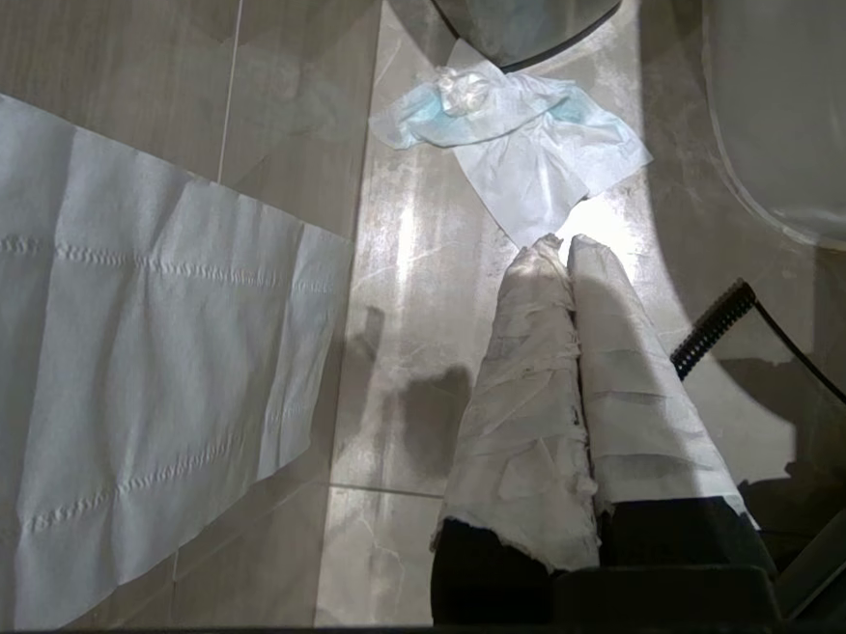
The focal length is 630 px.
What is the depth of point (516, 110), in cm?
63.0
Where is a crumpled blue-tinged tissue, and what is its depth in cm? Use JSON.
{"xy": [513, 133], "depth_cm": 63.4}
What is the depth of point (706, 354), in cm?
63.1
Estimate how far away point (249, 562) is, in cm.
47.2
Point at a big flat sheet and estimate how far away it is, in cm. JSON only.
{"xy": [78, 373], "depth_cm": 13.2}
